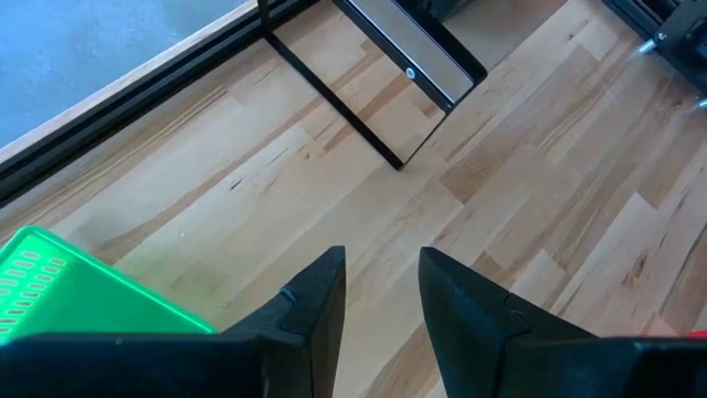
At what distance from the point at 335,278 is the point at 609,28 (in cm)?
58.3

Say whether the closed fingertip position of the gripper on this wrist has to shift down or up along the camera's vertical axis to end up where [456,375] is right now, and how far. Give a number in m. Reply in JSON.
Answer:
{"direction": "down", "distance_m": 0.019}

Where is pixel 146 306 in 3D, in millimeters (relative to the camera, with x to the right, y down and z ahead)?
(-173, 86, 293)

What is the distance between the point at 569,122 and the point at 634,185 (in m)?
0.10

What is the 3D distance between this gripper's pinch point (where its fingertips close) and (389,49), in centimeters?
17.2

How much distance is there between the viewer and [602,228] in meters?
0.39

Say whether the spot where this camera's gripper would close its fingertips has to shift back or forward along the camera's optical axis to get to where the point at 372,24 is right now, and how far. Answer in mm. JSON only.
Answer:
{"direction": "forward", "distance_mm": 121}

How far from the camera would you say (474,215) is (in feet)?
1.21

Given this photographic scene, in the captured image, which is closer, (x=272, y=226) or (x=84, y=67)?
(x=272, y=226)

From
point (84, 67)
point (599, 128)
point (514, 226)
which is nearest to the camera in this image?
point (514, 226)

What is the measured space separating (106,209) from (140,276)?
67mm

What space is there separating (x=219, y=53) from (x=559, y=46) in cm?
41.1

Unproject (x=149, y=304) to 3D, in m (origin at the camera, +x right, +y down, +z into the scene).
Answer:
(-0.171, 0.085, 0.294)

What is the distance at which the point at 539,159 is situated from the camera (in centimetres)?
40.0

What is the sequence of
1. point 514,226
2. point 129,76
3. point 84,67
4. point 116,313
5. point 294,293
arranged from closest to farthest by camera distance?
point 294,293 < point 116,313 < point 129,76 < point 514,226 < point 84,67

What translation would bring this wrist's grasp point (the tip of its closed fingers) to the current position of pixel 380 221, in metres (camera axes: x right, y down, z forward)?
(0.014, 0.000, 0.239)

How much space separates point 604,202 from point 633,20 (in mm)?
277

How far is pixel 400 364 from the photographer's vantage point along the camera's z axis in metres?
0.32

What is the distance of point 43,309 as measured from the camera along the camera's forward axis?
27.9cm

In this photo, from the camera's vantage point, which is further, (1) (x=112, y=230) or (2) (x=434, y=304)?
(1) (x=112, y=230)

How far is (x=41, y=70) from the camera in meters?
1.10

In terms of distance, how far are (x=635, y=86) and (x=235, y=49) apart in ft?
1.62

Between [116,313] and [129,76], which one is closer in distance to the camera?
[116,313]

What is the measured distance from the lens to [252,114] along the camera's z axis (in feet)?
1.16

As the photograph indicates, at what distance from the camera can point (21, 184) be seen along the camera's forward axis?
11.63 inches

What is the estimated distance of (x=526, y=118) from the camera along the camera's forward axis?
16.24 inches

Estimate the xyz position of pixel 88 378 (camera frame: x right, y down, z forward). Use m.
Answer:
(-0.026, 0.017, 0.035)
